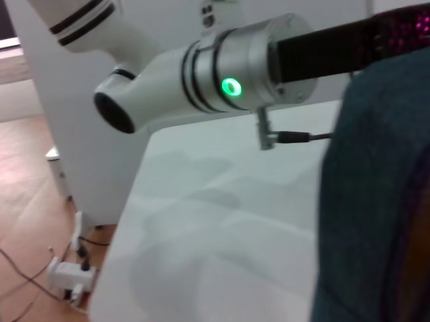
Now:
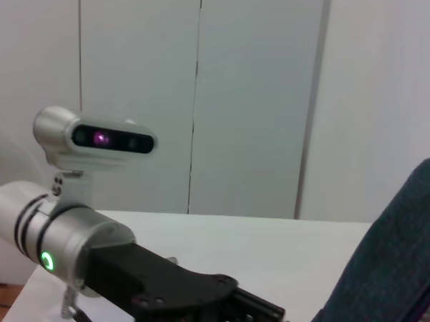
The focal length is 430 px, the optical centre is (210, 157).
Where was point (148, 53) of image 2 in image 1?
out of view
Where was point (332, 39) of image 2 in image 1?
out of view
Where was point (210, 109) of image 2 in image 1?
[256, 10]
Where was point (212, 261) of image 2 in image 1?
[296, 147]
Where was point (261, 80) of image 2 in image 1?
out of view
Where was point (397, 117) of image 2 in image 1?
out of view
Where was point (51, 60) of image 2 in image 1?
hidden
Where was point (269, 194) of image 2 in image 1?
[335, 87]
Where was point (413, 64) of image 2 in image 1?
out of view
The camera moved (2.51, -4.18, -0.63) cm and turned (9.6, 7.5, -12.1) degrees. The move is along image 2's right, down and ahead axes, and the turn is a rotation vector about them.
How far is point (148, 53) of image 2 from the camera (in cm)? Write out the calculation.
Same point in image 1: out of view, so can't triangulate
Depth ~ 120.6 cm
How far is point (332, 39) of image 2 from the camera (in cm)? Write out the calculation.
Same point in image 1: out of view, so can't triangulate
Depth ~ 109.1 cm
